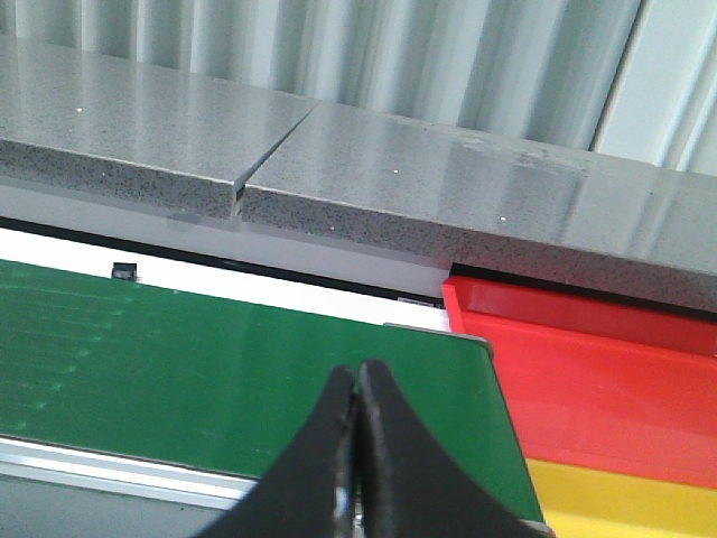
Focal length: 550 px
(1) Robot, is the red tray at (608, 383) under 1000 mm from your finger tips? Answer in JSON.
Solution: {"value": true}
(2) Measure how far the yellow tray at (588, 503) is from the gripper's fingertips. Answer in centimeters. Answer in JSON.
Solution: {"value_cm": 29.6}
